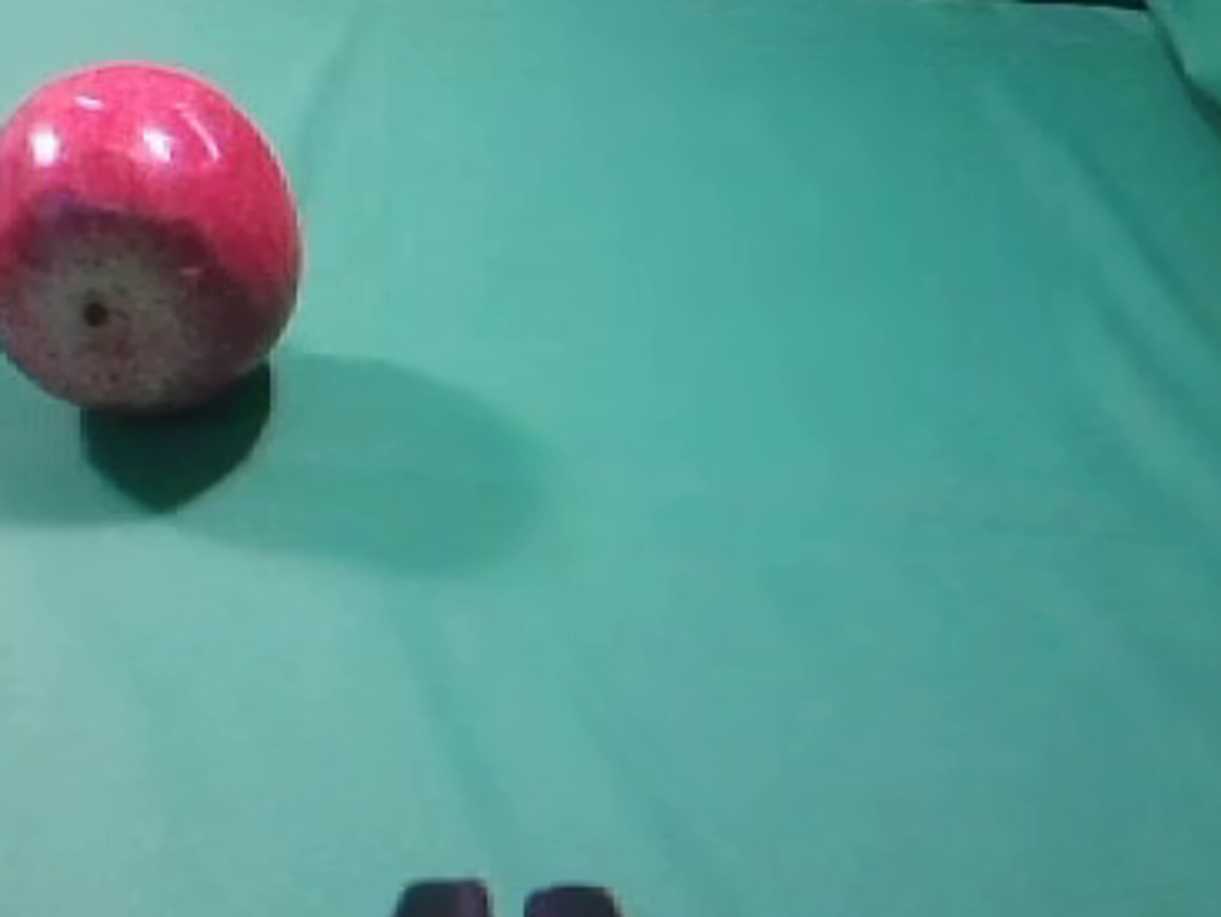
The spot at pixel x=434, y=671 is 0.0 cm above the tabletop.
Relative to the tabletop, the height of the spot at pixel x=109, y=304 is 4.3 cm.
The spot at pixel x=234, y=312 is 3.8 cm above the tabletop.
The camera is 23.2 cm above the tabletop.
